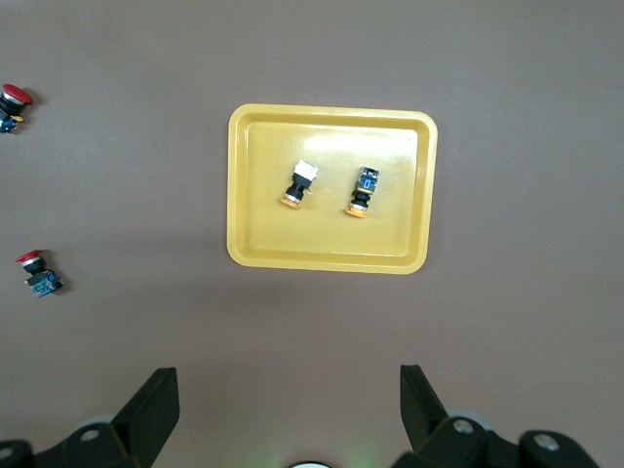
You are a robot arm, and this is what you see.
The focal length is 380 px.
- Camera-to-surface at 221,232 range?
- about 66.0 cm
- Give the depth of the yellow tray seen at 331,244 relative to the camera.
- about 65.7 cm
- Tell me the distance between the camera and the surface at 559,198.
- about 62.9 cm
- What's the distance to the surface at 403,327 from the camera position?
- about 67.1 cm
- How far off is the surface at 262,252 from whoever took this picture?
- about 65.9 cm
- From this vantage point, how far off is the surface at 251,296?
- about 67.5 cm
